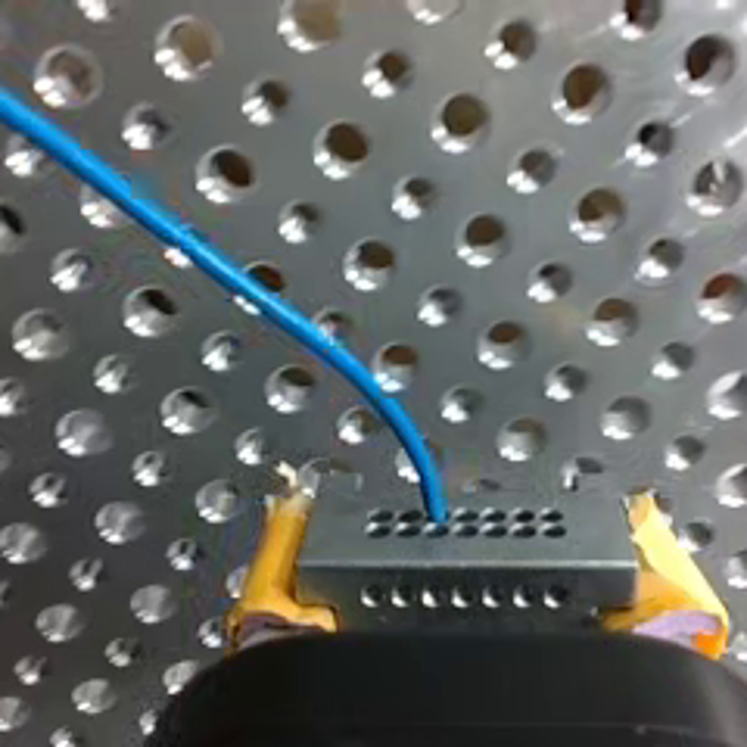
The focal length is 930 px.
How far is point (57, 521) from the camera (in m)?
0.18
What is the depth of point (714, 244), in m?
0.17
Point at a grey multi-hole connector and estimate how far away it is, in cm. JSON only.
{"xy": [527, 564], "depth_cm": 11.3}
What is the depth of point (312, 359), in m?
0.17
